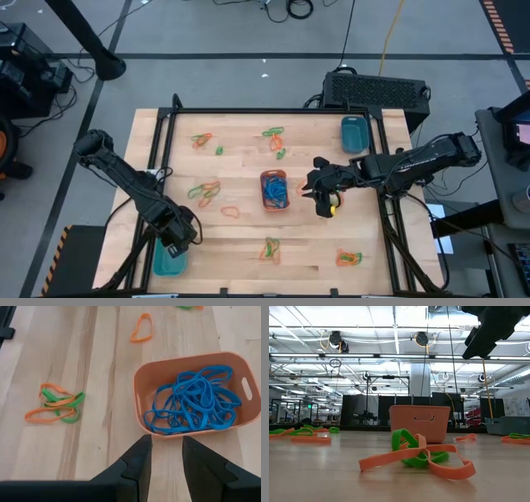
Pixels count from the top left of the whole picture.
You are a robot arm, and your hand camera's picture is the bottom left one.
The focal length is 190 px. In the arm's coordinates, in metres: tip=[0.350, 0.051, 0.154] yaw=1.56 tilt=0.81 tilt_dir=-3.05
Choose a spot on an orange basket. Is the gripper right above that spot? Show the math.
Orange basket: at (195, 359)
Going straight down, the gripper lands at: (171, 474)
Offset right in the picture ≈ 0.038 m
Offset up in the picture ≈ 0.144 m
Picture right, in the arm's axes = (cos(yaw), sin(yaw)) = (cos(1.56), sin(1.56)) = (0.011, 1.000)
Picture up, in the arm's axes = (-sin(yaw), cos(yaw)) = (-1.000, 0.011)
Move = offset right · picture right + offset up · picture up = 0.038 · (0.011, 1.000) + 0.144 · (-1.000, 0.011) = (-0.144, 0.040) m
Target = tip + move = (0.350, 0.051) + (-0.144, 0.040) = (0.206, 0.091) m
Distance to move = √((-0.144)² + 0.040²) = 0.149 m
Lined up (within 0.02 m)? 0.149 ≥ 0.02, so no
